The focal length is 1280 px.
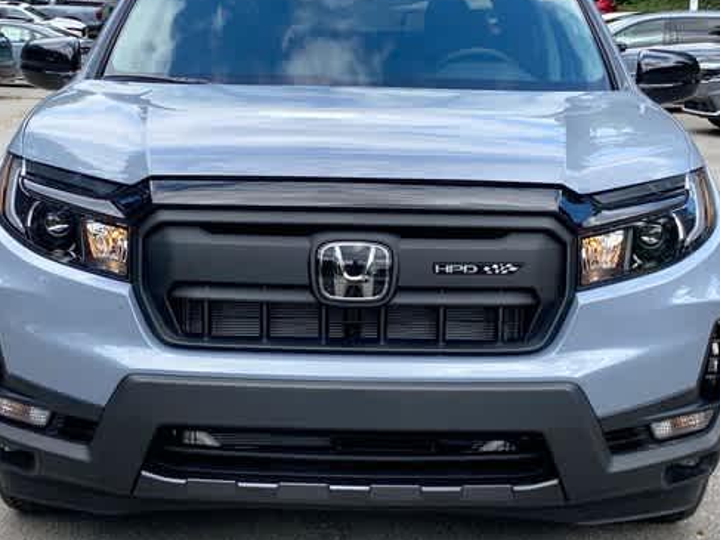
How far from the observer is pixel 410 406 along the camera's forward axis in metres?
2.94

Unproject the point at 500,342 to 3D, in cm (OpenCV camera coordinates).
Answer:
(34, 17, 306)

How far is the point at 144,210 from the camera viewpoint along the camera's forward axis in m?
3.02

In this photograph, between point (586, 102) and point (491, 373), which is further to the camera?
point (586, 102)

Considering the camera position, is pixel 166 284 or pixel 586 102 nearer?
pixel 166 284

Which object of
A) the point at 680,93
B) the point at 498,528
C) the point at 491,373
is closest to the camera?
the point at 491,373

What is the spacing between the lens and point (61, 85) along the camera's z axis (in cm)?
477

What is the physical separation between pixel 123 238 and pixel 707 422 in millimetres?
1508

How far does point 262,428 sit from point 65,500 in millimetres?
633

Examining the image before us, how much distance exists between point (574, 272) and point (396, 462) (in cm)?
62

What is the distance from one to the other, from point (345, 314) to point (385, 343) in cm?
12

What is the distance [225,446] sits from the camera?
3.08 meters

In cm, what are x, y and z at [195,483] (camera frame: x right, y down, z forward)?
(-39, 51, 304)

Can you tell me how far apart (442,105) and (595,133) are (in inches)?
19.1

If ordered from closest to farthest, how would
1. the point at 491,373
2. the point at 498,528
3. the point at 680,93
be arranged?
the point at 491,373
the point at 498,528
the point at 680,93

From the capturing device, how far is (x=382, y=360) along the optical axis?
299cm

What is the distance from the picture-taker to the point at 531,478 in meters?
3.06

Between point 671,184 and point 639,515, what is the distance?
84cm

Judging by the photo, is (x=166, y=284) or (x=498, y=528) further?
(x=498, y=528)

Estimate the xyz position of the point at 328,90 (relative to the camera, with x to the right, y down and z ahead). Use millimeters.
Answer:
(-95, -546, 3879)

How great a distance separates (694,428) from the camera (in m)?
3.18

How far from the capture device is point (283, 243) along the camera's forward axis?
2997 mm

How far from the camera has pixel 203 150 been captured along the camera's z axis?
313 cm
